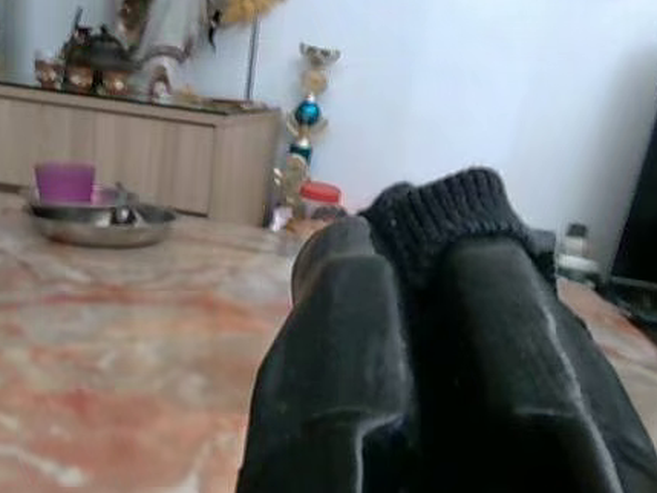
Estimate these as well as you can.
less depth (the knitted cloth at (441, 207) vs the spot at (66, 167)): knitted cloth at (441, 207)
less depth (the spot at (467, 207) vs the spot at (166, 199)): spot at (467, 207)
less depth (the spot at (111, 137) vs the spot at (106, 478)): spot at (106, 478)
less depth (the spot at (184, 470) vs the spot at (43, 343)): spot at (184, 470)
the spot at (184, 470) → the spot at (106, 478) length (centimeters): 4.4
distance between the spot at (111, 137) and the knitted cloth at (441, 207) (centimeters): 108.5
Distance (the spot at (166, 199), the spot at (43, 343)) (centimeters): 62.6
